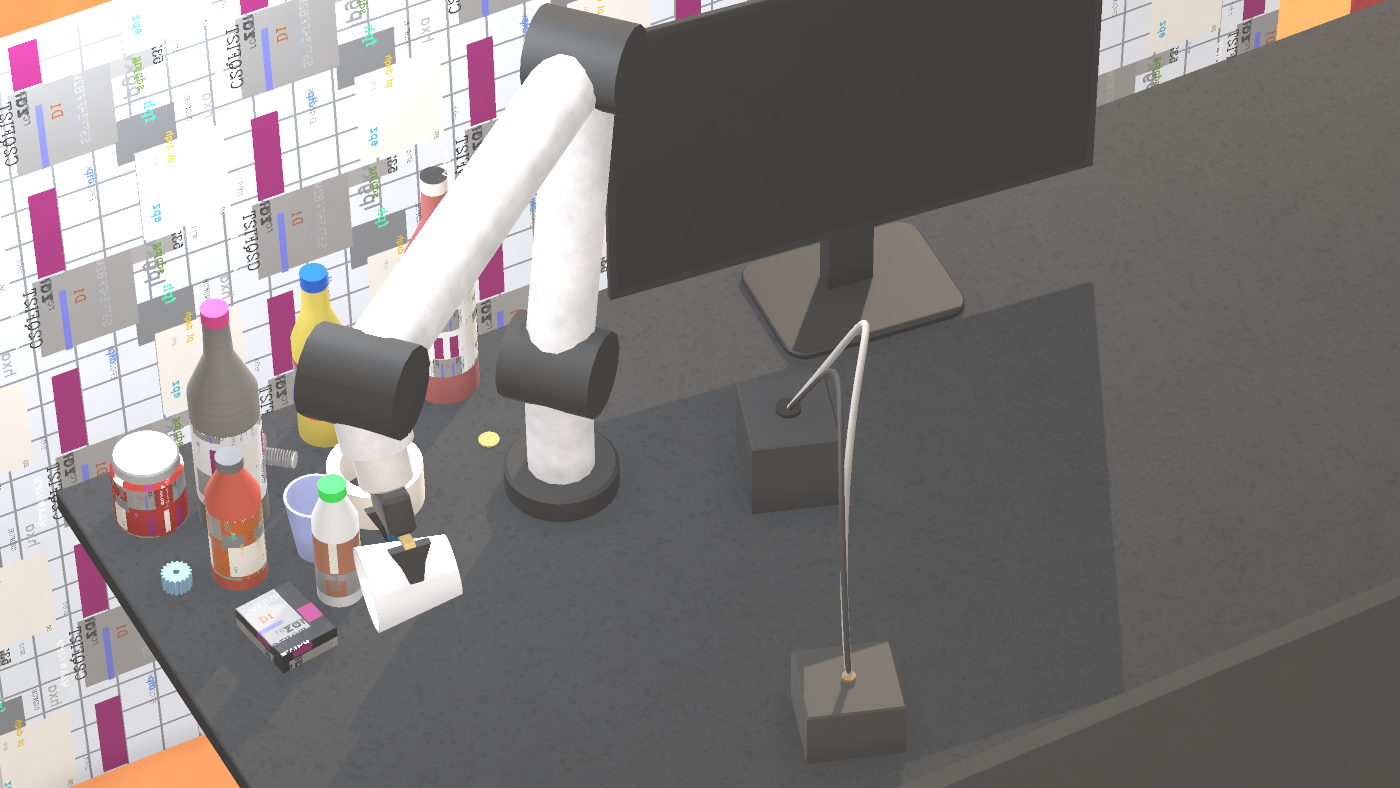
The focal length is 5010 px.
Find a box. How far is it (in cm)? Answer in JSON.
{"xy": [286, 626], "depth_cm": 527.1}
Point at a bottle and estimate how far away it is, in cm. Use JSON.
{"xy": [335, 543], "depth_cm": 526.4}
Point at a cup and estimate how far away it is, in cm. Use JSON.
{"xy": [395, 587], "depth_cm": 497.3}
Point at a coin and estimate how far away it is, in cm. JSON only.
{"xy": [488, 439], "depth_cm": 551.4}
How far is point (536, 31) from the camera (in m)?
5.14
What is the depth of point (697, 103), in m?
5.40
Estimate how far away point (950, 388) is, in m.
5.57
